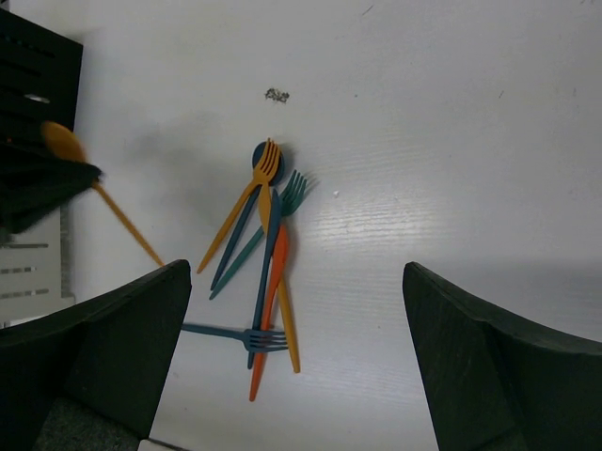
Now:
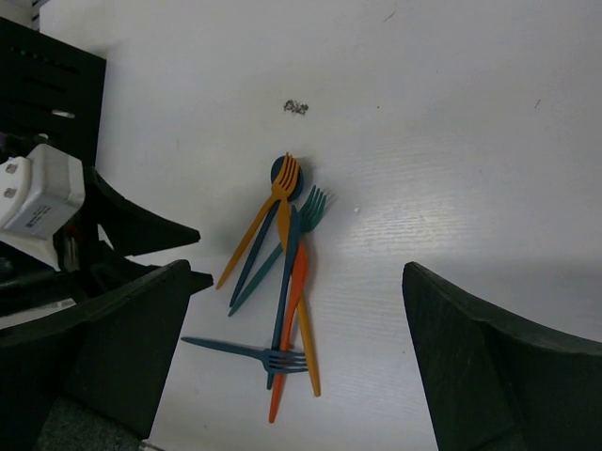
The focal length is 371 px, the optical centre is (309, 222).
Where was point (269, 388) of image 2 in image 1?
[250, 367]
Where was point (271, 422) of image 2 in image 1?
[251, 400]
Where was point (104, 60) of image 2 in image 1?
[81, 45]
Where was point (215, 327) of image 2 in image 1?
[196, 310]
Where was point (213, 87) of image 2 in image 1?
[194, 75]
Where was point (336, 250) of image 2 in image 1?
[315, 232]
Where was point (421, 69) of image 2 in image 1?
[397, 61]
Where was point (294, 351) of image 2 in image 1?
[275, 331]
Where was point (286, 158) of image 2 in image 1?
[267, 144]
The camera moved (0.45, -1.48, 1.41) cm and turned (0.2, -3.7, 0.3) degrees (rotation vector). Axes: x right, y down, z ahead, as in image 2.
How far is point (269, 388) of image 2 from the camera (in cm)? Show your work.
Match in image 1: (250, 367)
Lens distortion: small
With the camera's turn undone = (250, 367) rotated by (-0.2, 3.7, -0.3) degrees = (275, 368)
Shift in y = 368 - 388 = -20 px
Pixels from centre = 368 - 222 = 146 px
Depth = (focal length * move down - pixels from centre * move ahead) / shift = (371 * (-1.48) - 146 * 1.41) / (-20) = (-549.08 - 205.86) / (-20) = -754.94 / (-20) = 37.7 cm
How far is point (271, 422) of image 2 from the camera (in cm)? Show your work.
Match in image 1: (251, 400)
Lens distortion: small
With the camera's turn undone = (251, 400) rotated by (-0.2, 3.7, -0.3) degrees = (276, 400)
Shift in y = 400 - 422 = -22 px
Pixels from centre = 400 - 222 = 178 px
Depth = (focal length * move down - pixels from centre * move ahead) / shift = (371 * (-1.48) - 178 * 1.41) / (-22) = (-549.08 - 250.98) / (-22) = -800.06 / (-22) = 36.4 cm
